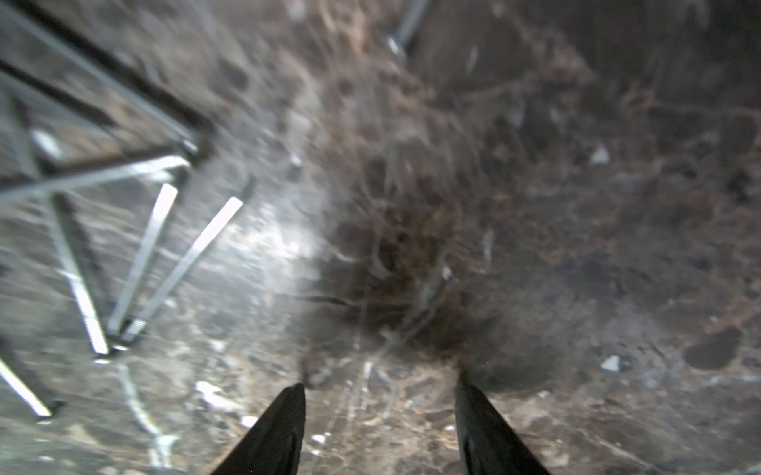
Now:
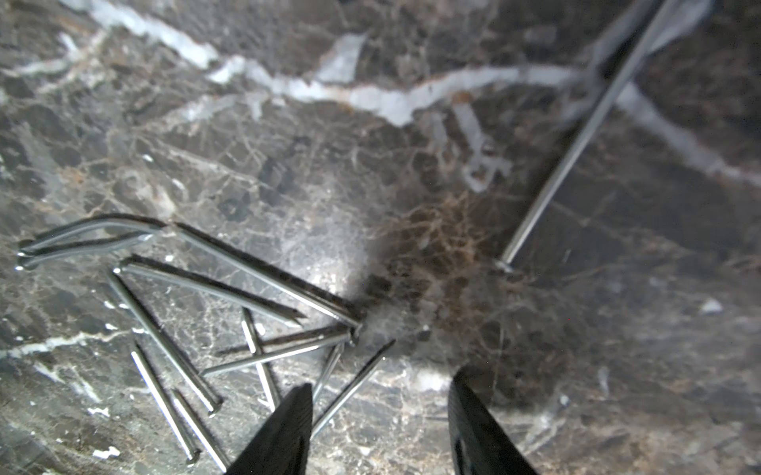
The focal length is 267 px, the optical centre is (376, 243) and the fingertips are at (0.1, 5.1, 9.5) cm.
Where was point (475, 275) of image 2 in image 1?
[361, 78]
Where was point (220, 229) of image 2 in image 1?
out of view
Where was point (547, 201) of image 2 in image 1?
out of view
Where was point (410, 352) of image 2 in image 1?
[274, 198]
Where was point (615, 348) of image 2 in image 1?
[504, 205]
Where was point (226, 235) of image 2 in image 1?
out of view
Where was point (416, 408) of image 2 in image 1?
[282, 283]
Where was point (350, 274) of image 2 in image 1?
[185, 50]
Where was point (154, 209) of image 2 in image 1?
out of view
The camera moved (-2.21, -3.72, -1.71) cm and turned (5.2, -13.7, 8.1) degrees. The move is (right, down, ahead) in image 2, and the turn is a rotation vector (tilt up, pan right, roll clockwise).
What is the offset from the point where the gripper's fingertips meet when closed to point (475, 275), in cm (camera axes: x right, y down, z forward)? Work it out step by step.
Same point in image 1: (361, 78)
Lens distortion: small
Without the rotation = (361, 78) rotated by (-5.2, 13.7, -8.1) degrees = (404, 108)
Shift in y = 108 - 275 = -167 px
Pixels from centre = 108 - 243 = -135 px
Depth = (focal length * move down - pixels from centre * move ahead) / shift = (267 * (-3.72) - (-135) * (-1.71)) / (-167) = (-993.24 - 230.85) / (-167) = -1224.09 / (-167) = 7.3 cm
Right of the camera = (x - centre x) * depth / focal length = (475 - 376) * 7.3 / 267 = 2.7 cm
Down from the camera = (y - centre y) * depth / focal length = (275 - 243) * 7.3 / 267 = 0.9 cm
Offset = (right, down, depth) - fingertips = (2.7, 0.9, 7.3) - (0.1, 5.1, 9.5) = (2.6, -4.2, -2.2) cm
Between the fingers? no
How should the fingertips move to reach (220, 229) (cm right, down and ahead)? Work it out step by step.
Same point in image 1: out of view, so can't triangulate
Estimated depth ~ 9.1 cm
Right of the camera = (x - centre x) * depth / focal length = (220 - 376) * 9.1 / 267 = -5.3 cm
Down from the camera = (y - centre y) * depth / focal length = (229 - 243) * 9.1 / 267 = -0.5 cm
Offset = (right, down, depth) - fingertips = (-5.3, -0.5, 9.1) - (0.1, 5.1, 9.5) = (-5.4, -5.6, -0.4) cm
Between the fingers? no
